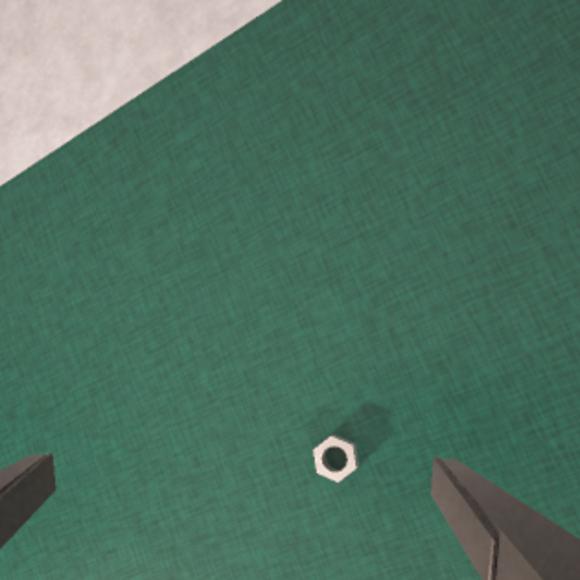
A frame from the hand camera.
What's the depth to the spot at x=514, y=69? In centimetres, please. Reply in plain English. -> It's roughly 27.7 cm from the lens.
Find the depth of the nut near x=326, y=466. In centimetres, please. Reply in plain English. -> 26.0 cm, roughly.
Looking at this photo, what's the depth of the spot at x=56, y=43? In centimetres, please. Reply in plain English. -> About 158.4 cm.
